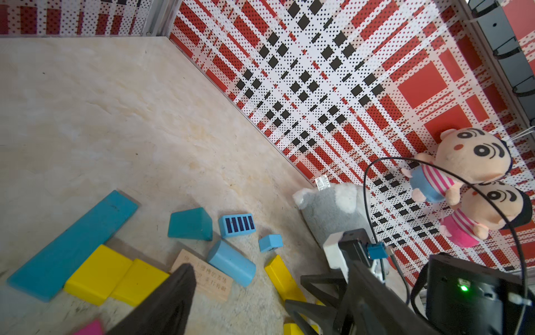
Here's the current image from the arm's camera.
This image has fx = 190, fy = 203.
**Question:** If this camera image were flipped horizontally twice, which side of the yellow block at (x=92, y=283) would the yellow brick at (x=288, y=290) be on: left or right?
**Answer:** right

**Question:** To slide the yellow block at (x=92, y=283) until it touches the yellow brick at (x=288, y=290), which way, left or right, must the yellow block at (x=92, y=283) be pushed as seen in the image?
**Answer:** right

